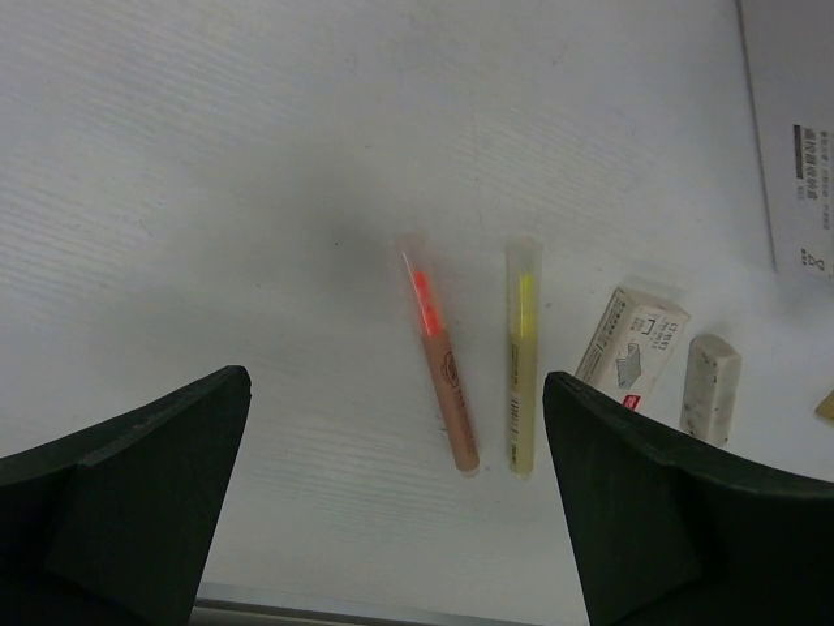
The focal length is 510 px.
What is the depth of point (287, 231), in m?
0.178
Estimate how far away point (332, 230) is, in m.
0.181
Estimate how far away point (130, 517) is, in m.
0.089
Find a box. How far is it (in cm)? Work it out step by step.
Location: (641, 326)
Edges: (597, 328), (665, 362)
Span in pixels = sqrt((665 - 597)^2 + (362 - 328)^2) = 76 px
Actual span ≈ 3.3 cm
Depth = focal length * actual span / span in pixels = 510 * 3.3 / 76 = 22.1 cm
